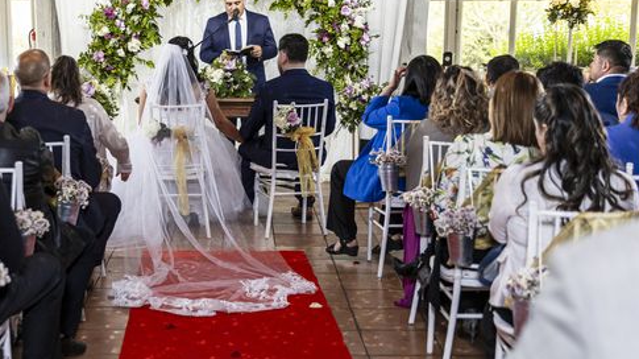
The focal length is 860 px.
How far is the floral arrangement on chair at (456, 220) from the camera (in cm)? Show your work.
Edges: (433, 222), (478, 221)
Actual size ≈ 17.1 cm
Size in the image = √((478 − 433)² + (222 − 221)²) = 45 px
Depth = focal length × actual size ÷ size in the image = 860 × 17.1 ÷ 45 = 326.8 cm
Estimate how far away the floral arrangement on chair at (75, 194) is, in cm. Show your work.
Edges: (56, 187), (90, 196)
Actual size ≈ 14.9 cm
Size in the image = √((90 − 56)² + (196 − 187)²) = 35 px
Depth = focal length × actual size ÷ size in the image = 860 × 14.9 ÷ 35 = 366.1 cm
